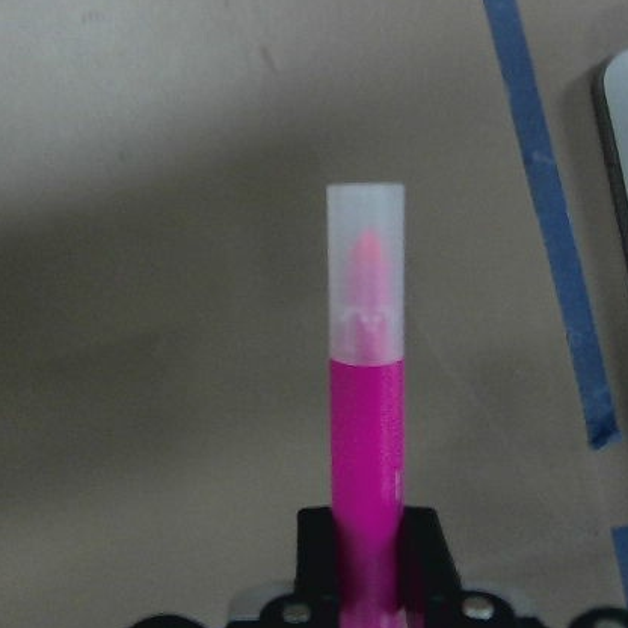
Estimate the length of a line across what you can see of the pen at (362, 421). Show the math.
Physical span ≈ 1.5 cm
Opposite edges: (331, 421), (402, 421)
Apparent span = 402 − 331 = 71 px
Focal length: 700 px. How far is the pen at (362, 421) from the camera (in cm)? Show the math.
Distance from the camera = focal length × physical span / apparent span = 700 × 1.5 / 71 = 14.8 cm
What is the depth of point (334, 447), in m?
0.153
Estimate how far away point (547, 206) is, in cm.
20.3
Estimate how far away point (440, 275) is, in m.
0.205
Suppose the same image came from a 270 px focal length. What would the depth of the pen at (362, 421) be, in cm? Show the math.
Distance from the camera = focal length × physical span / apparent span = 270 × 1.5 / 71 = 5.7 cm
